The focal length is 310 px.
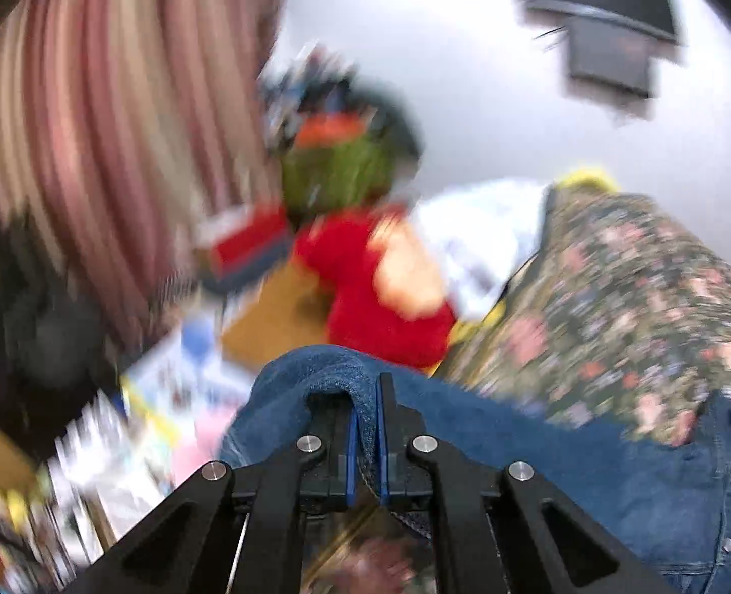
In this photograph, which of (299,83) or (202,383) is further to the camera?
(299,83)

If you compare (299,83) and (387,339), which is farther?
(299,83)

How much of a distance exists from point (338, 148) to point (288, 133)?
0.278 metres

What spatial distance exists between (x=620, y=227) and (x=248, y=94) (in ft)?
5.237

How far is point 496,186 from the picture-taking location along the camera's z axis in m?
0.659

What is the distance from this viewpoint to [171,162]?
3.574 ft

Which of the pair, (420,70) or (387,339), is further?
(420,70)

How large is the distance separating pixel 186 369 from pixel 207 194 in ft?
3.696

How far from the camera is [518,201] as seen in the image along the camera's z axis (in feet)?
1.945

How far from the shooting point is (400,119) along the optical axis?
128.7 cm

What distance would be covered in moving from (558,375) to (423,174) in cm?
145.7

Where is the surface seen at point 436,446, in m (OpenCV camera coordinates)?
(0.019, 0.039, 0.073)

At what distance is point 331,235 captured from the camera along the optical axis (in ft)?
1.393

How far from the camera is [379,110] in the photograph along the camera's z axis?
4.067ft

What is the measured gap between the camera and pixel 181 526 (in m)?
0.044

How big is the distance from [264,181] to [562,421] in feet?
5.030

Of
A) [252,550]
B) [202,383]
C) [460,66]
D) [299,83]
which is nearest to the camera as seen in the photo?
[252,550]

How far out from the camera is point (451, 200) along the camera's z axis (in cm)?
57.0

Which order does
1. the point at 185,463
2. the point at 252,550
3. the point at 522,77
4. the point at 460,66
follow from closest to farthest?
1. the point at 252,550
2. the point at 185,463
3. the point at 522,77
4. the point at 460,66

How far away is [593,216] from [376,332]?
21.29 inches

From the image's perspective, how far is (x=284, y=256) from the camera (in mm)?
904

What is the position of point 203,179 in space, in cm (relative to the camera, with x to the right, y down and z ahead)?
(-79.0, -57.9, 128.7)

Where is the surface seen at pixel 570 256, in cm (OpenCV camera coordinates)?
(34.4, -7.1, 43.4)
